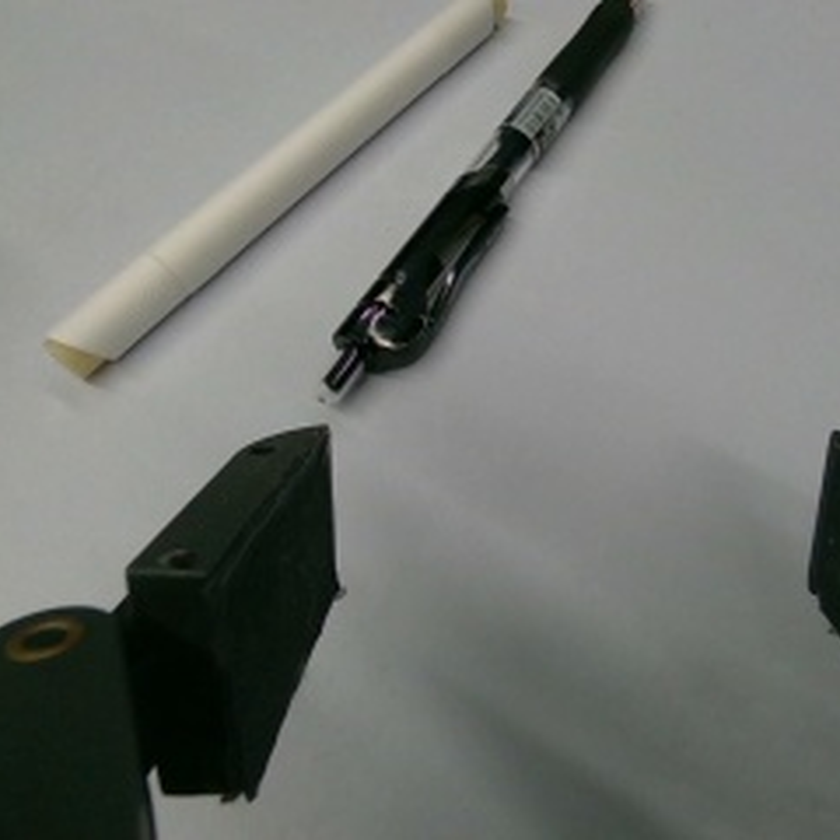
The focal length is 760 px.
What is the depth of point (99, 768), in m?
0.05
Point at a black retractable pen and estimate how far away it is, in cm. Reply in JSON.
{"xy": [488, 201], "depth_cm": 16.6}
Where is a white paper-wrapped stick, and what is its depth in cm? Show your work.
Pixel: (285, 187)
Edges: (262, 157), (300, 202)
Span in pixels = sqrt((300 - 262)**2 + (202 - 157)**2) = 59 px
Physical span ~ 1.3 cm
Distance = focal length * physical span / span in pixels = 760 * 1.3 / 59 = 16.7 cm
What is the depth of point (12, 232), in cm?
18.2
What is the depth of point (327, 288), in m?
0.17
